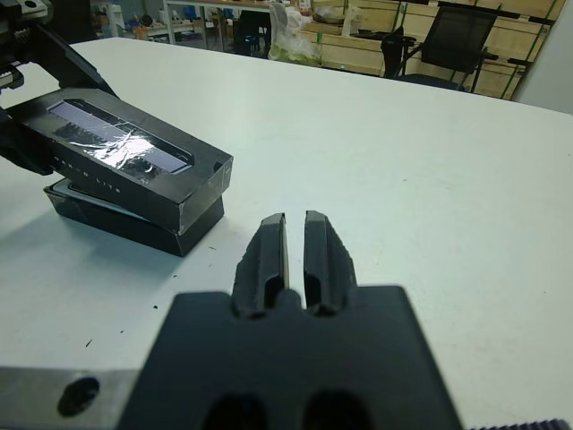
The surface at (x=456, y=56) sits 1.9 m from the camera.
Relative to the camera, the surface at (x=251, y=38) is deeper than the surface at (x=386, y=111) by 2.8 m.
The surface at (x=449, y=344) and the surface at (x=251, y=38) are 3.9 m apart.
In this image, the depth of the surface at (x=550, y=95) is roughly 1.8 m.
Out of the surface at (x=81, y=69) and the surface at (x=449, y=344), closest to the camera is the surface at (x=449, y=344).
